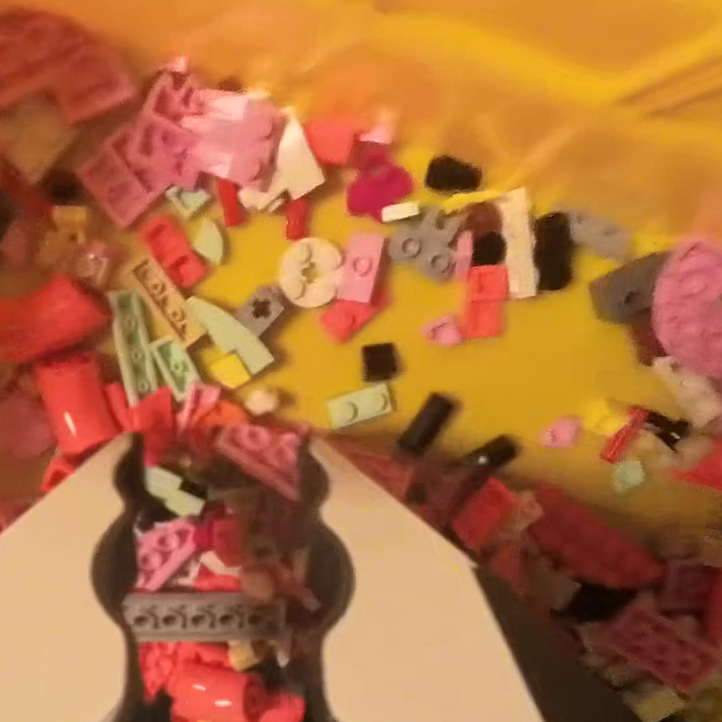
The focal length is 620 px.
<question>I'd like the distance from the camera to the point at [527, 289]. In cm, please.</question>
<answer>16.8</answer>
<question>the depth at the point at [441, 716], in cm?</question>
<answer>6.7</answer>
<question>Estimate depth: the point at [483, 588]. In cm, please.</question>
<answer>9.1</answer>
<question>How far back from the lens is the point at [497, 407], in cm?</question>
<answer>17.7</answer>
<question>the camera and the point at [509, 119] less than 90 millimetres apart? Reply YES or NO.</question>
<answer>NO</answer>
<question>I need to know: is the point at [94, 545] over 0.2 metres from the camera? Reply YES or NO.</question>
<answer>NO</answer>
